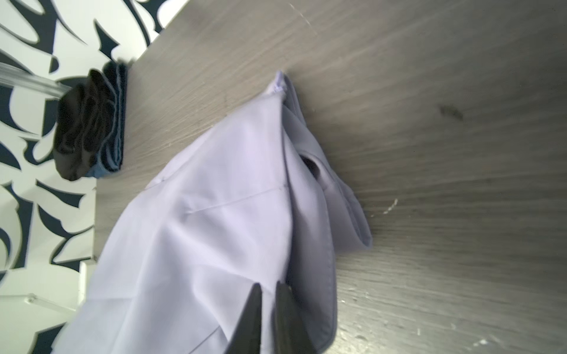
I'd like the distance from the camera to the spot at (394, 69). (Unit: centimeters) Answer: Roughly 13.3 centimeters.
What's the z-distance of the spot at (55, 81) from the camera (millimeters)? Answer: Roughly 568 millimeters.
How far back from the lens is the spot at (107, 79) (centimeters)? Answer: Roughly 47.2 centimeters.
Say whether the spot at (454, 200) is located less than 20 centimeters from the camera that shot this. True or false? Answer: True.
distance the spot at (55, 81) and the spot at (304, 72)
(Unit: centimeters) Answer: Roughly 77.9 centimeters.
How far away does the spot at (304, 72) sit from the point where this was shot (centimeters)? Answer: Roughly 17.8 centimeters.
